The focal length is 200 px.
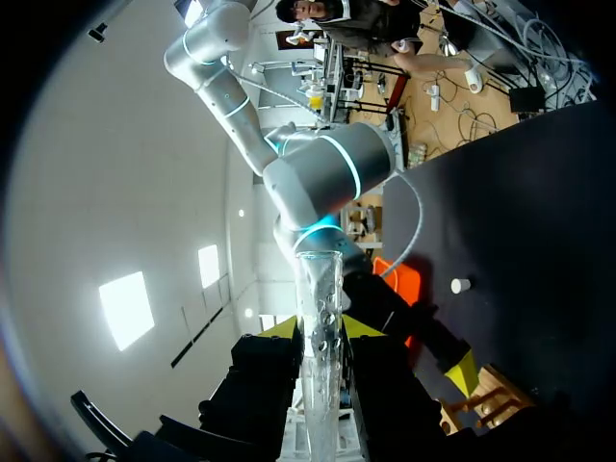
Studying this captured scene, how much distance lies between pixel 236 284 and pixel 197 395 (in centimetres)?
241.5

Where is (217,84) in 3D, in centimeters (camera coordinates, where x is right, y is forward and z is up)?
(-22.5, 31.1, 34.9)

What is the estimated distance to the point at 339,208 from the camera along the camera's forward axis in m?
0.262

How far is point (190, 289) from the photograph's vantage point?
2.328 metres

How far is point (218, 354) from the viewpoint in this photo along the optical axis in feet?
9.148

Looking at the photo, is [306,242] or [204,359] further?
[204,359]

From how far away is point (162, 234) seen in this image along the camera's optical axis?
1.791m

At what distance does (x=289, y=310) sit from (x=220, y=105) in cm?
568.1

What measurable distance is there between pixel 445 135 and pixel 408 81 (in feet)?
3.035

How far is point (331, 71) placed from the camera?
2487 millimetres

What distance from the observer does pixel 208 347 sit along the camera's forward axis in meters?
2.543

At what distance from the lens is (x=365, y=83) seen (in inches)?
116.16

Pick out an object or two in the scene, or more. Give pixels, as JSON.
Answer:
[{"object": "tube", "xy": [322, 386]}]

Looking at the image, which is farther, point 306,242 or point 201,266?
point 201,266

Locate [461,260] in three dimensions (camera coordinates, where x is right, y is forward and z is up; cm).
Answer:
(22.9, 27.0, -3.1)

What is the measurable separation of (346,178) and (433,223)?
234 mm

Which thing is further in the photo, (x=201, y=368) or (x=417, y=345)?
(x=201, y=368)

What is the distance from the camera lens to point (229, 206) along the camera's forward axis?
3675 mm
